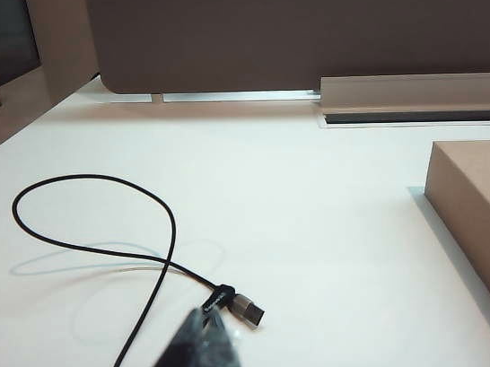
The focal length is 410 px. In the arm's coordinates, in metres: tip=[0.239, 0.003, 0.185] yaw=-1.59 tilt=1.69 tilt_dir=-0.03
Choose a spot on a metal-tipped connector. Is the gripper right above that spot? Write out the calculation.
Metal-tipped connector: at (247, 309)
Going straight down, the gripper lands: below the image
Gap right in the image ~ 0.001 m
Gap up in the image ~ 0.169 m
Image right, in the arm's axes = (cos(yaw), sin(yaw)) = (cos(-1.59), sin(-1.59)) = (-0.019, -1.000)
Image up, in the arm's axes = (-sin(yaw), cos(yaw)) = (1.000, -0.019)
Move = gap right * image right + gap up * image up = 0.001 * (-0.019, -1.000) + 0.169 * (1.000, -0.019) = (0.169, -0.004) m
Goal = tip + move = (0.239, 0.003) + (0.169, -0.004) = (0.408, -0.001) m
Distance to move = sqrt(0.169**2 + (-0.004)**2) = 0.169 m
Lined up (within 0.02 m)? 0.169 >= 0.02, so no
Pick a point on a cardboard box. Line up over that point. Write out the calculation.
Cardboard box: at (481, 213)
Going straight down, the gripper lands: below the image
Gap right in the image ~ 0.196 m
Gap up in the image ~ 0.226 m
Image right, in the arm's axes = (cos(yaw), sin(yaw)) = (cos(-1.59), sin(-1.59)) = (-0.019, -1.000)
Image up, in the arm's axes = (-sin(yaw), cos(yaw)) = (1.000, -0.019)
Move = gap right * image right + gap up * image up = 0.196 * (-0.019, -1.000) + 0.226 * (1.000, -0.019) = (0.222, -0.200) m
Goal = tip + move = (0.239, 0.003) + (0.222, -0.200) = (0.461, -0.197) m
Distance to move = sqrt(0.222**2 + (-0.200)**2) = 0.299 m
Lined up to begin with (within 0.02 m)? 0.299 >= 0.02, so no
